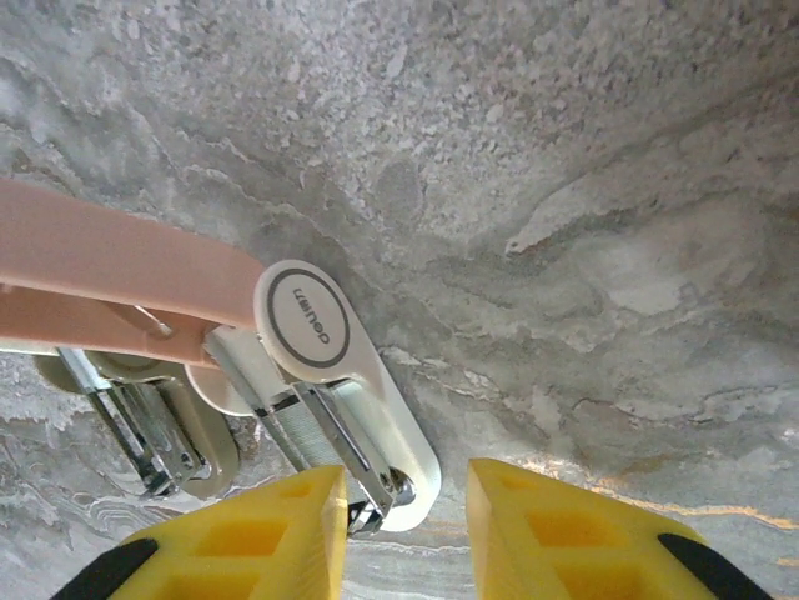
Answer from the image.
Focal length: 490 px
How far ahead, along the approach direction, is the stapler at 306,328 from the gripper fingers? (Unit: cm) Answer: 1.4
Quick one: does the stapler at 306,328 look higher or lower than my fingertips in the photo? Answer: higher
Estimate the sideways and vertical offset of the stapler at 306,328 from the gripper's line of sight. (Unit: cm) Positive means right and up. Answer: [-1.9, 2.7]
